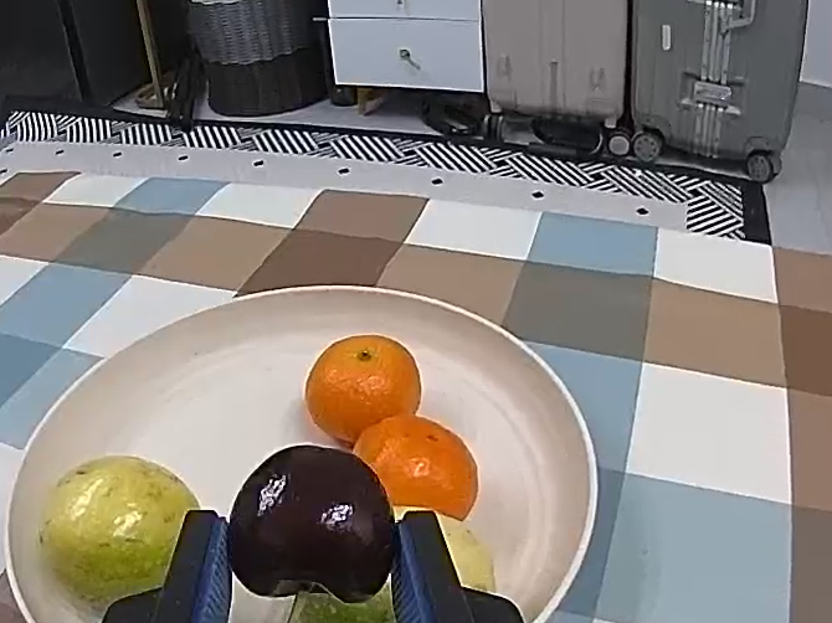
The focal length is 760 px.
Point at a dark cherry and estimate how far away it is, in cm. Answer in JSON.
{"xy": [313, 523], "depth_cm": 11.5}
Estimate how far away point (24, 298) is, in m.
0.402
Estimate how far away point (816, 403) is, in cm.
26.4
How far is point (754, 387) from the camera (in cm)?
27.7
